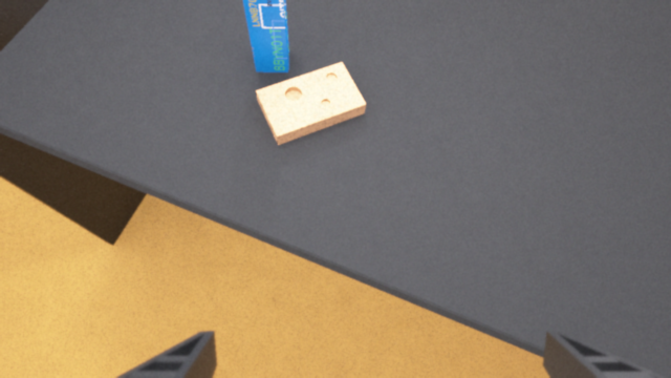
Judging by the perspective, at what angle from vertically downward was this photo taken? approx. 23 deg
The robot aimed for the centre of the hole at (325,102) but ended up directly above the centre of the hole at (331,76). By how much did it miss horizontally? approx. 34 mm
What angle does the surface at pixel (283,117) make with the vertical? approx. 90 deg
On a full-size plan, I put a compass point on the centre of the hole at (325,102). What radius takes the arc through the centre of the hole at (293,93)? approx. 36 mm
